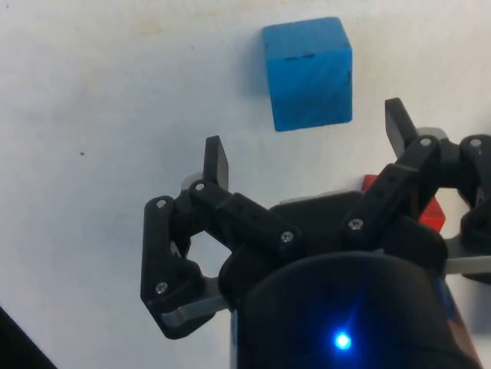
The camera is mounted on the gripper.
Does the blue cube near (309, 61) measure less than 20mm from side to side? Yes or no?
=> no
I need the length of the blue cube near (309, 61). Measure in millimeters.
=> About 67mm, I think.
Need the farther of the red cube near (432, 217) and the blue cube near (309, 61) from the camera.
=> I think the red cube.
